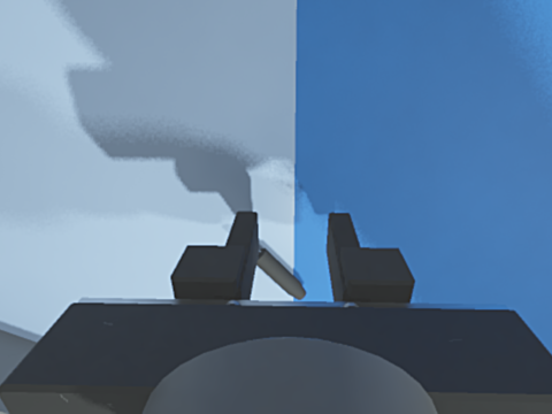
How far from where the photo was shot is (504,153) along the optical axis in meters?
0.151

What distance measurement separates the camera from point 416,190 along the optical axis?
16.1 cm

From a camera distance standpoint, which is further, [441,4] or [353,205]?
[353,205]

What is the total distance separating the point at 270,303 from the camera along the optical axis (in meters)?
0.099

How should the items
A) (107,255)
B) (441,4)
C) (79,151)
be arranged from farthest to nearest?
(107,255), (79,151), (441,4)

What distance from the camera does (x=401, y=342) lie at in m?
0.080

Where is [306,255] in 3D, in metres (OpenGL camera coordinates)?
(0.017, -0.027, -0.181)

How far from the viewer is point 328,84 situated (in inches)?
5.59

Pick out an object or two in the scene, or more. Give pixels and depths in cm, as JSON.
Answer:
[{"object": "plug", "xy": [280, 275], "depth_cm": 17.4}]

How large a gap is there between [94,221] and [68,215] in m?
0.013

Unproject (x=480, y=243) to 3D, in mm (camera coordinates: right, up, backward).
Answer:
(110, -19, -172)

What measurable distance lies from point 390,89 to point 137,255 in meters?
0.154

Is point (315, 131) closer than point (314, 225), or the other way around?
point (315, 131)

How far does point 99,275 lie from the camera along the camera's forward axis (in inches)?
7.53

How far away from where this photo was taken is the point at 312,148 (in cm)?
15.5

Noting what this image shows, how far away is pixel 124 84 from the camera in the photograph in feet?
0.477

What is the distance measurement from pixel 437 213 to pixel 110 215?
0.554 feet
